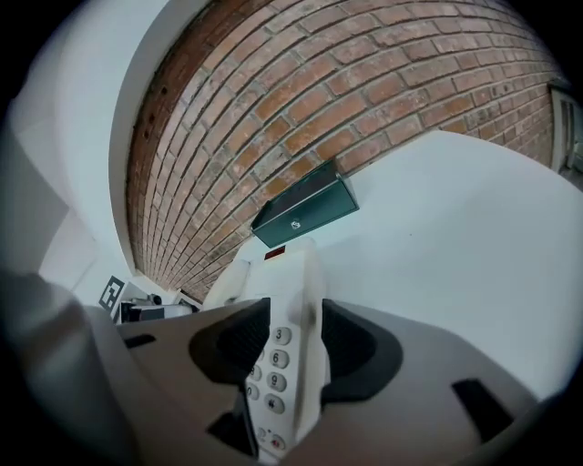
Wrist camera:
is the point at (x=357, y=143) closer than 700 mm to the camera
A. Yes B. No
A.
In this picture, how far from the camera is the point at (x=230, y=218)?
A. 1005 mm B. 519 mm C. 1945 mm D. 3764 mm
B.
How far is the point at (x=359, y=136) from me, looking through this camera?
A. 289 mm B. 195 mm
A.
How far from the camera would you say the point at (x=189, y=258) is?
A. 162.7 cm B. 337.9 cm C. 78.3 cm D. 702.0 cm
C.
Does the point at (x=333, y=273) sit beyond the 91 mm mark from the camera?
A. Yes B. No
A.
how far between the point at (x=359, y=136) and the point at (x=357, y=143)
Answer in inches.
0.7 in
